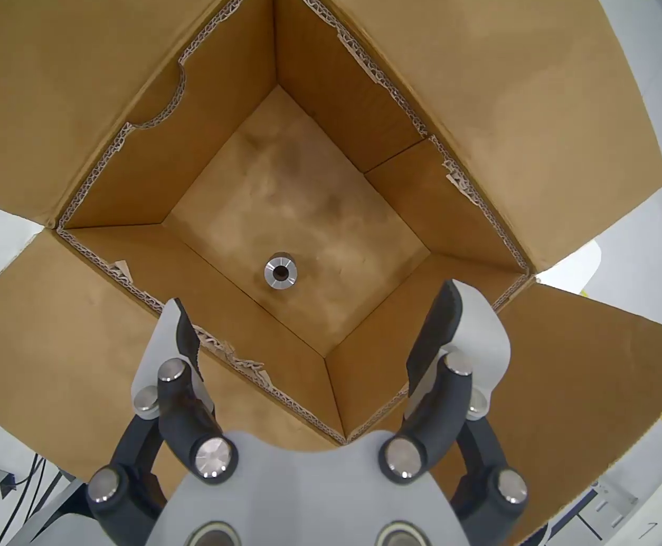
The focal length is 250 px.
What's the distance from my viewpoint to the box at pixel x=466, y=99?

16.7 cm

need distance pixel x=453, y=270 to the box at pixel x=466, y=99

18.8 cm

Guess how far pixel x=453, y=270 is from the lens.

30.5 cm

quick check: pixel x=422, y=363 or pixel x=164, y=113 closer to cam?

Pixel x=422, y=363

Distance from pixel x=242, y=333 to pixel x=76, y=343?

12.3 cm

